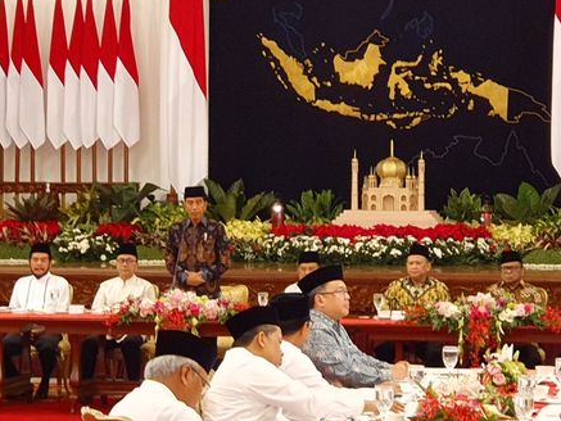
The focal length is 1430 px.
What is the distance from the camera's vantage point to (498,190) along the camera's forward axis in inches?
692

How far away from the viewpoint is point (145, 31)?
59.5ft

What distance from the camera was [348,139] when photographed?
59.1 ft

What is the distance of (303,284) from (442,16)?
31.4 ft

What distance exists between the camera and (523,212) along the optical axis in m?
16.3

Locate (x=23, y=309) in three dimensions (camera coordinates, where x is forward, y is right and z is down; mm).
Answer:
(11370, -2039, 790)

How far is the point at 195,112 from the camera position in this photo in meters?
17.2

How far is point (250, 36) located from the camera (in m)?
18.3

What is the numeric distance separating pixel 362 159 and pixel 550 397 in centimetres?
1095

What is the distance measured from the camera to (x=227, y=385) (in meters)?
6.34

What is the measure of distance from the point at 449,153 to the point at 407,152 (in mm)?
529

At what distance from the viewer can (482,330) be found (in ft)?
33.5

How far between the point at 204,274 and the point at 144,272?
2347mm

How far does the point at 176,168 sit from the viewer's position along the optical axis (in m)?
17.3

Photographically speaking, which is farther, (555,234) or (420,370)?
(555,234)

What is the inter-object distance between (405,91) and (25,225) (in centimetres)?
500

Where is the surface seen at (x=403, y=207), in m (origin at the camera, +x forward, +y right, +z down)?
(16.48, 1.42, -0.04)

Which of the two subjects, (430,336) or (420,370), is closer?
(420,370)

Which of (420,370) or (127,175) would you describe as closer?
(420,370)

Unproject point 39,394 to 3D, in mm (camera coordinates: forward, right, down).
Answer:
(11820, -1992, 1520)

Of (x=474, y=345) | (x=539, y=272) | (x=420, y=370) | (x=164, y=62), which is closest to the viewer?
(x=420, y=370)

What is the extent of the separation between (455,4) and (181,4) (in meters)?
3.41

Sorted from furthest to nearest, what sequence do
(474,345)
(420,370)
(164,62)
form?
1. (164,62)
2. (474,345)
3. (420,370)
